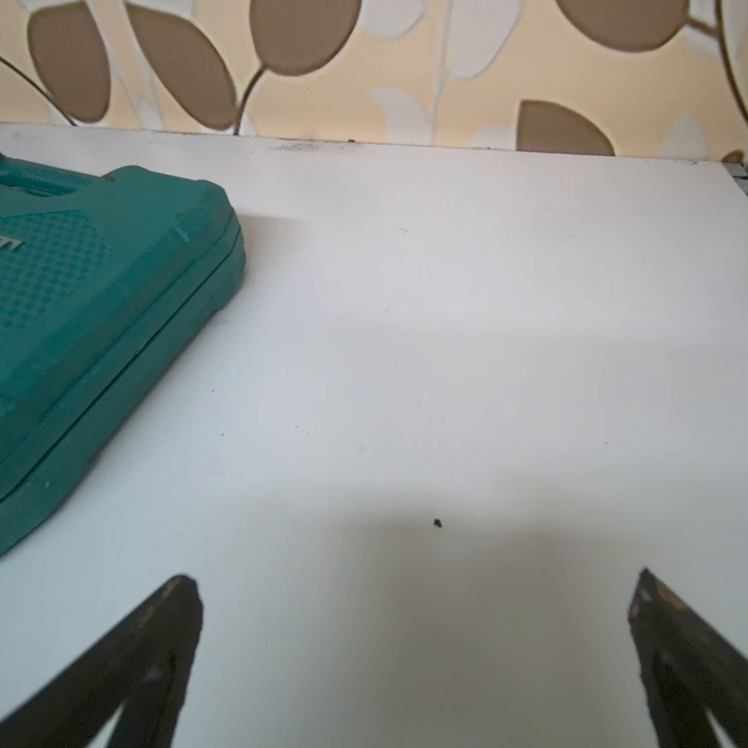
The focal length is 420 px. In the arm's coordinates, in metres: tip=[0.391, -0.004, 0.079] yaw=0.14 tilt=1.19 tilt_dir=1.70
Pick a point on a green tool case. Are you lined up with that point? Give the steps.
Green tool case: pixel (0, 337)
Spot straight below the gripper: (412, 661)
Error right in the picture ≈ -0.159 m
Error up in the picture ≈ 0.087 m
Picture right, in the arm's axes = (cos(yaw), sin(yaw)) = (cos(0.14), sin(0.14)) = (0.990, 0.140)
Picture up, in the arm's axes = (-sin(yaw), cos(yaw)) = (-0.140, 0.990)
Move = error right × picture right + error up × picture up = -0.159 × (0.990, 0.140) + 0.087 × (-0.140, 0.990) = (-0.170, 0.064) m
New position = tip + move = (0.391, -0.004) + (-0.170, 0.064) = (0.221, 0.060) m
Length of the move = √((-0.170)² + 0.064²) = 0.182 m
Lined up (within 0.02 m)? 0.182 ≥ 0.02, so no
